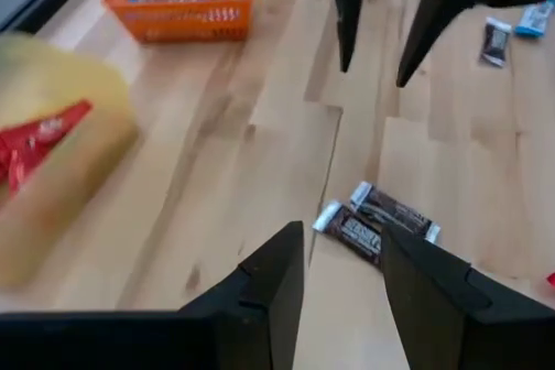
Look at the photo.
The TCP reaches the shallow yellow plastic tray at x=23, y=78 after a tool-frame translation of 0.277m left, 0.028m up and 0.240m forward.
